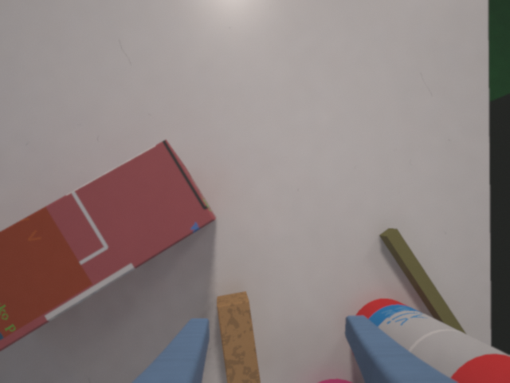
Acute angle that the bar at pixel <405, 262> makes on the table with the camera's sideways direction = 56°
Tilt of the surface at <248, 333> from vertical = 88°
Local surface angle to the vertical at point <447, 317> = 89°
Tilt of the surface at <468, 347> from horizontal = 90°
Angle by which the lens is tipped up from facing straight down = 8°
